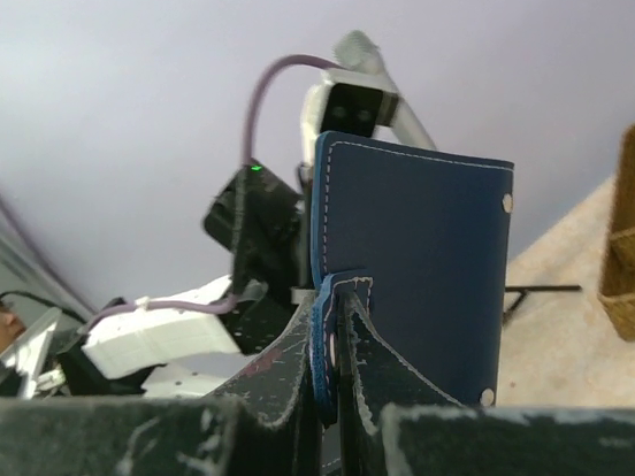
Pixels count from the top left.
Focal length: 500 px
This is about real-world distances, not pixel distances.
The distance of point [614, 359] from point [442, 185] is about 44.9 centimeters.
Between point [614, 359] and point [482, 10], the one more in the foreground is point [614, 359].
Point [525, 255] appears at a camera distance of 74.7 centimeters.
Between point [546, 237] and point [446, 322], the one more in the foreground is point [446, 322].
Weighing point [264, 277] against point [442, 185] for camera distance, the nearer is point [442, 185].
The straight-line distance between point [546, 237] and point [446, 322] is 65.3 centimeters.
